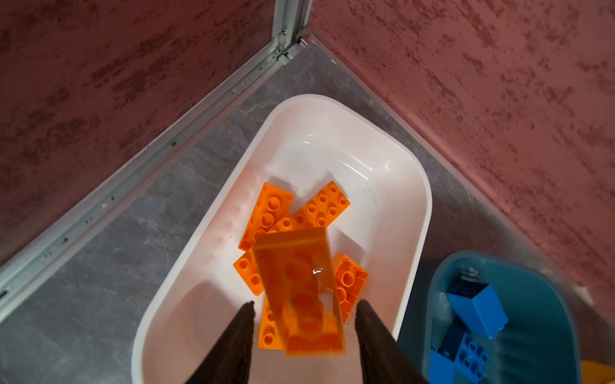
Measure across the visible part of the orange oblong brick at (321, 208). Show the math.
Actual size ≈ 3.1 cm
Edge pixels: (312, 198), (332, 220)
Size in pixels = √((332 - 312)² + (220 - 198)²) = 30 px
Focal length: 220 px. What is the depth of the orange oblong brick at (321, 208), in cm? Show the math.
Depth = focal length × actual size / size in pixels = 220 × 3.1 / 30 = 22.7 cm
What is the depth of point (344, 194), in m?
0.247
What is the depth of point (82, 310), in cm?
17.5
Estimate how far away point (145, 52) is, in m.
0.184
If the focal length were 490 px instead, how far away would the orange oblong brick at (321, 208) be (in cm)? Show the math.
Depth = focal length × actual size / size in pixels = 490 × 3.1 / 30 = 50.6 cm
